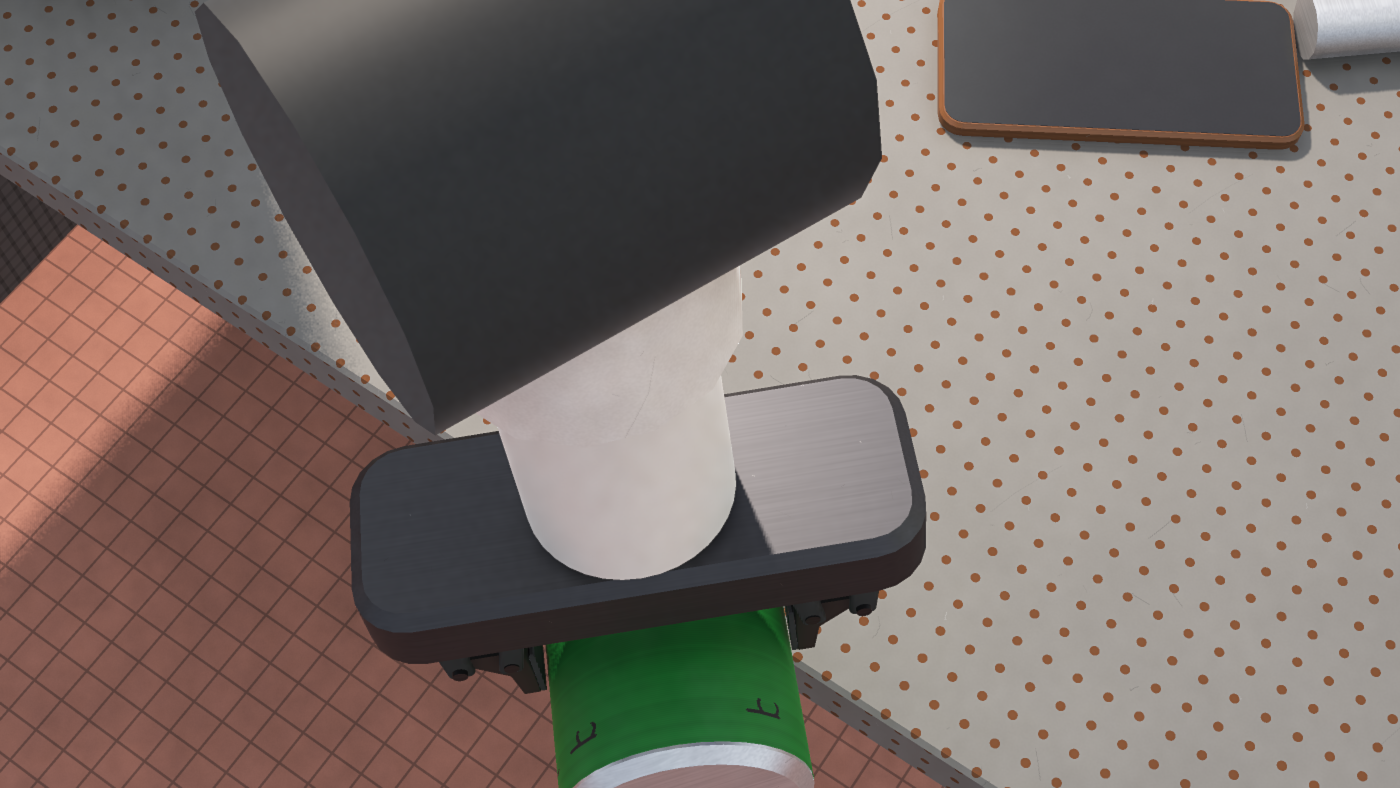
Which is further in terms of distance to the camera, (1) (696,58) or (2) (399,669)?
(2) (399,669)

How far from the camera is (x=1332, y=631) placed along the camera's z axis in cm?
66.0

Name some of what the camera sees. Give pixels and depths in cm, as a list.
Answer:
- phone (1121,71): 75.8 cm

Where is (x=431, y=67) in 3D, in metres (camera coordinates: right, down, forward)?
(-0.047, -0.057, 0.329)

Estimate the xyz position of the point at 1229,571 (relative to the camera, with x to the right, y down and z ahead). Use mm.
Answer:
(190, 64, 670)

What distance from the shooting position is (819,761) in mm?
1353

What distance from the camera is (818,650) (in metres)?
0.66

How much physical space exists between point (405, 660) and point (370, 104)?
0.701ft

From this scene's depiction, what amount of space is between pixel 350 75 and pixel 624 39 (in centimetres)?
4.9

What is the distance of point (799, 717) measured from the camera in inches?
21.45

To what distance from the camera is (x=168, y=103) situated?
0.76 m

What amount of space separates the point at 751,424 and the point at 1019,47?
317 mm

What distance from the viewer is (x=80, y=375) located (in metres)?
1.49

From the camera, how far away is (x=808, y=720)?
1.37 metres

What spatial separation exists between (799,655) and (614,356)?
11.30 inches

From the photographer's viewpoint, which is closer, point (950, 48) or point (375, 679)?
point (950, 48)

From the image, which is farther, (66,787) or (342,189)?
(66,787)

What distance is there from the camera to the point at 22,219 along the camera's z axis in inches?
58.61
